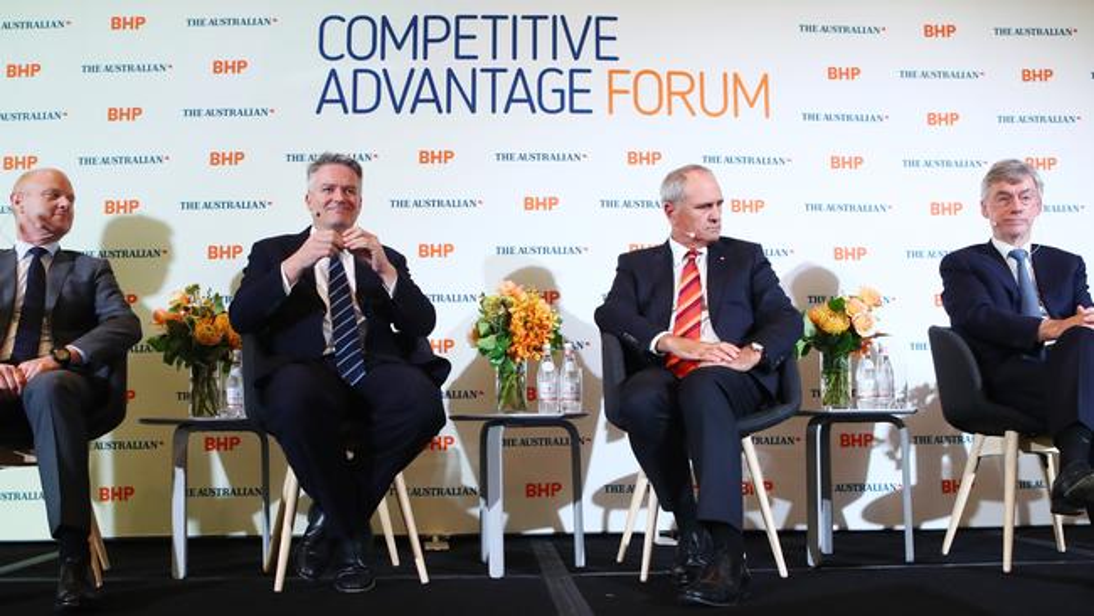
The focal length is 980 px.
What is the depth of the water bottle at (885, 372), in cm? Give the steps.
Edge pixels: (885, 346), (886, 404)
Physical size ≈ 23.7 cm
Size in the image = √((886 − 885)² + (404 − 346)²) = 58 px
Depth = focal length × physical size ÷ size in the image = 980 × 23.7 ÷ 58 = 400.4 cm
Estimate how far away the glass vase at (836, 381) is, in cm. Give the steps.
Edge pixels: (835, 354), (836, 408)
Physical size ≈ 22.0 cm
Size in the image = √((836 − 835)² + (408 − 354)²) = 54 px
Depth = focal length × physical size ÷ size in the image = 980 × 22.0 ÷ 54 = 399.3 cm
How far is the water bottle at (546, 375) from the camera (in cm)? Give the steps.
Edge pixels: (545, 345), (548, 414)
Physical size ≈ 26.9 cm
Size in the image = √((548 − 545)² + (414 − 345)²) = 69 px
Depth = focal length × physical size ÷ size in the image = 980 × 26.9 ÷ 69 = 382.1 cm
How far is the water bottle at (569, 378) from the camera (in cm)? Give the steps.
Edge pixels: (570, 341), (571, 414)
Physical size ≈ 29.2 cm
Size in the image = √((571 − 570)² + (414 − 341)²) = 73 px
Depth = focal length × physical size ÷ size in the image = 980 × 29.2 ÷ 73 = 392.0 cm
